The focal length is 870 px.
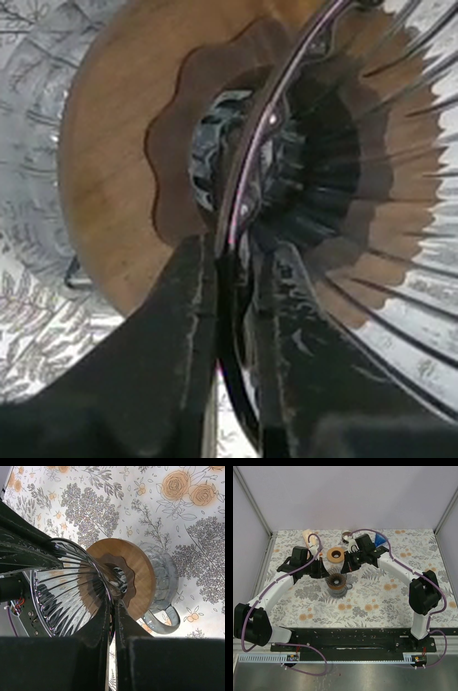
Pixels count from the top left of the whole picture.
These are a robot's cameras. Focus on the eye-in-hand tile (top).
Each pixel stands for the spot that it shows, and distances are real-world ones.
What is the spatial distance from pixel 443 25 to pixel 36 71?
0.487 ft

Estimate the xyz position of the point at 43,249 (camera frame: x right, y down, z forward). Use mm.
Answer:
(-61, 6, 288)

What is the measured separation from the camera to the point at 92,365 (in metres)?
0.09

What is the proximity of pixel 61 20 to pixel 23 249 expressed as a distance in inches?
3.01

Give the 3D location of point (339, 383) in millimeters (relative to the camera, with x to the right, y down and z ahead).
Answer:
(11, 15, 87)

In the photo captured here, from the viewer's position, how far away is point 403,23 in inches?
6.82

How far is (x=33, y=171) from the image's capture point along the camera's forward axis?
0.28 meters

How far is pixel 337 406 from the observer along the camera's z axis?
8.1cm

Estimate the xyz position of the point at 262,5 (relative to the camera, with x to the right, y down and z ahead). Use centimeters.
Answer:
(0.8, -5.1, 19.3)

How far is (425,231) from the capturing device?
19.7 cm

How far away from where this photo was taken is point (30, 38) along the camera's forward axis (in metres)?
0.28

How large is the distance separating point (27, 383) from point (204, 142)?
4.37 inches

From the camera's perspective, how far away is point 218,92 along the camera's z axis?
190 millimetres

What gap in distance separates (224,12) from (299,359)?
0.12m

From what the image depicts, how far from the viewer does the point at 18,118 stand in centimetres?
27.7

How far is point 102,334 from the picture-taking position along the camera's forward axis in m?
0.10
